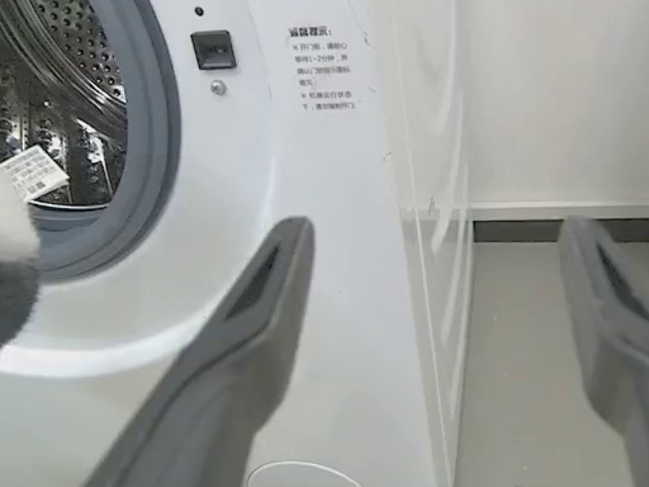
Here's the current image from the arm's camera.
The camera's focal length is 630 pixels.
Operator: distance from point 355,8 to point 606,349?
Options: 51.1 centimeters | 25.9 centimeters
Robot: 25.9 centimeters
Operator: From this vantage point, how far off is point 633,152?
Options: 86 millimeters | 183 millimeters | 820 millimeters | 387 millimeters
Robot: 820 millimeters
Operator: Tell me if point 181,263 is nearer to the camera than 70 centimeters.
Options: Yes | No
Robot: Yes
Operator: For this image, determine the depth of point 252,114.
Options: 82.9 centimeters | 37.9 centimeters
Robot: 37.9 centimeters
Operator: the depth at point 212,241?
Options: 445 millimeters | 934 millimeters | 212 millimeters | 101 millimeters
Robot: 445 millimeters
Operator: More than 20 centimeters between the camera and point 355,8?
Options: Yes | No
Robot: Yes
